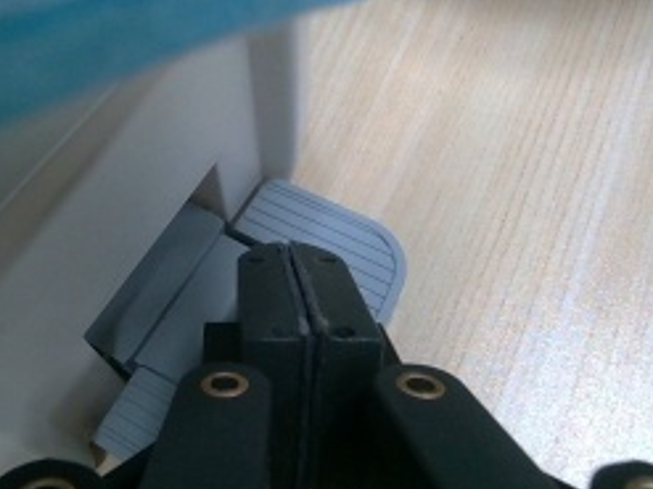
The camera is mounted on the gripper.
Query: Which has more distance from the camera: pixel x=543, y=93 or pixel x=241, y=75? Tell me briefly.
Result: Pixel x=543, y=93 is more distant.
Query: Camera distance of pixel x=511, y=392? Roughly is fine. Tell me briefly.
Result: Pixel x=511, y=392 sits about 12cm away.
Query: How far off is pixel x=471, y=239 from whoever took this picture? Roughly is fine. Tell me briefly.
Result: About 14cm from the camera.
Query: Tell me by how much pixel x=458, y=138 is farther from the camera than pixel x=450, y=331. Roughly is fine. Tell me briefly.
Result: Depth difference is 3cm.
Query: Please tell me the depth of pixel x=337, y=487 as seen from the camera. Roughly is fine. Tell me briefly.
Result: Somewhere near 8cm.
Query: How far is pixel x=458, y=138 from pixel x=471, y=239? Roughly is fine. Tell me briefly.
Result: Estimated: 3cm.
Query: What's the as-the-crow-flies distance from pixel x=241, y=75 to pixel x=337, y=487? Roughly is fine. Tell me briefly.
Result: They're about 7cm apart.
Query: Quick check: how far is pixel x=450, y=331 from pixel x=543, y=93? Roughly is fine. Tell me briefly.
Result: ~7cm
